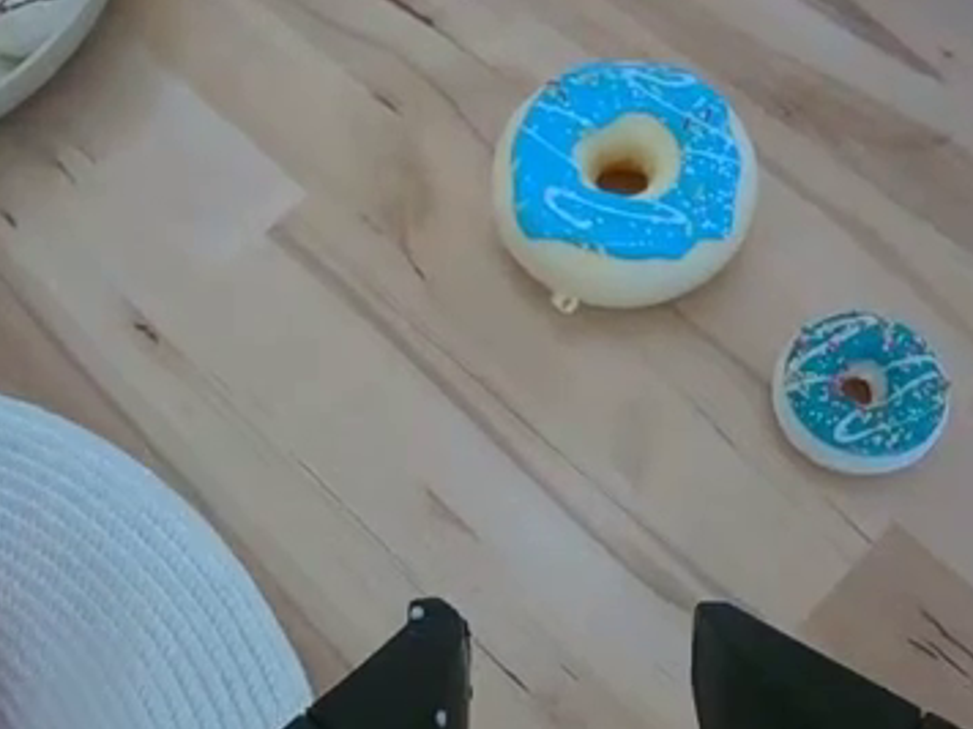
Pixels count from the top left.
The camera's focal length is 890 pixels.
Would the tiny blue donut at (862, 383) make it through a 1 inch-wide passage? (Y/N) N
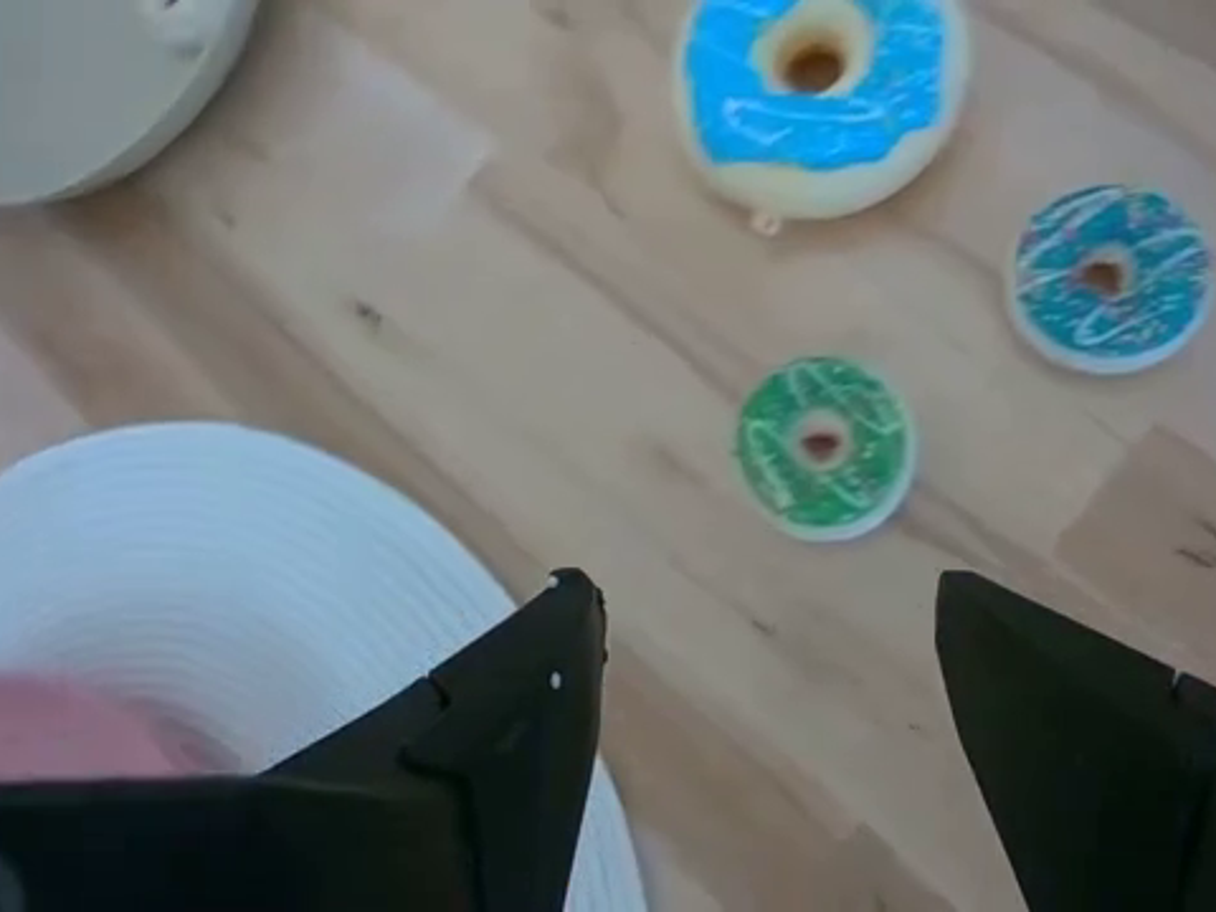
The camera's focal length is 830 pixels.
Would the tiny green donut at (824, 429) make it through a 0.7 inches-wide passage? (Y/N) N
